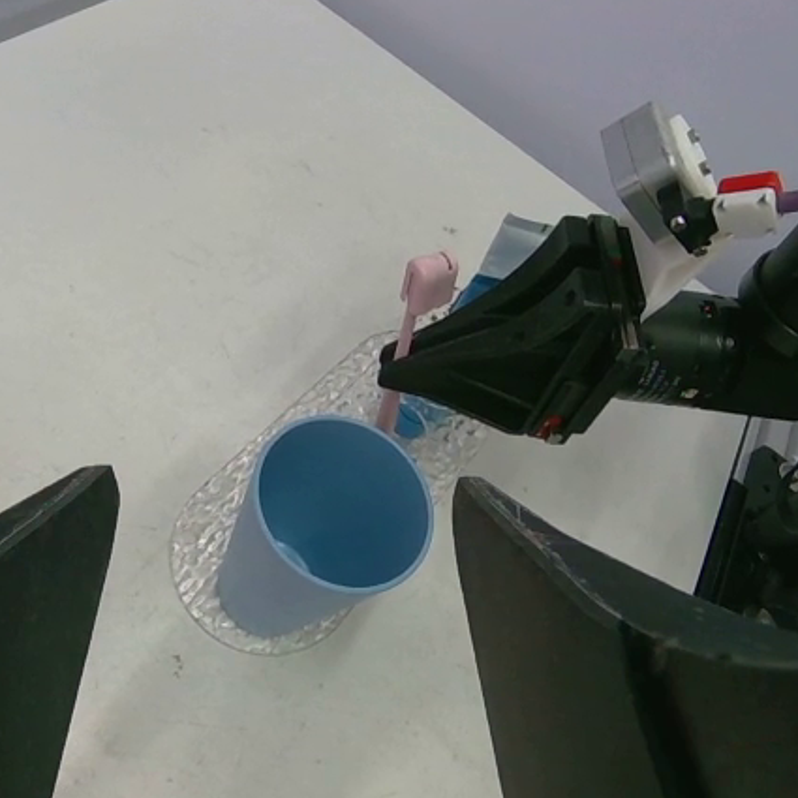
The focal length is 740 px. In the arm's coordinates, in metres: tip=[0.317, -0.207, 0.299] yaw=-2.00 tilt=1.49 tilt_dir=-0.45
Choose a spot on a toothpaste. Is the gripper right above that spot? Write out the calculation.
Toothpaste: pixel (475, 293)
Where the gripper would land: (122, 738)
Error right in the picture ~ 0.139 m
Error up in the picture ~ 0.208 m
Picture right, in the arm's axes = (cos(yaw), sin(yaw)) = (cos(-2.00), sin(-2.00)) = (-0.416, -0.909)
Picture up, in the arm's axes = (-sin(yaw), cos(yaw)) = (0.909, -0.416)
Move = error right * picture right + error up * picture up = 0.139 * (-0.416, -0.909) + 0.208 * (0.909, -0.416) = (0.131, -0.213) m
New position = tip + move = (0.317, -0.207) + (0.131, -0.213) = (0.448, -0.420) m
Length of the move = sqrt(0.131**2 + (-0.213)**2) = 0.250 m
Lined up (within 0.02 m)? 0.250 >= 0.02, so no
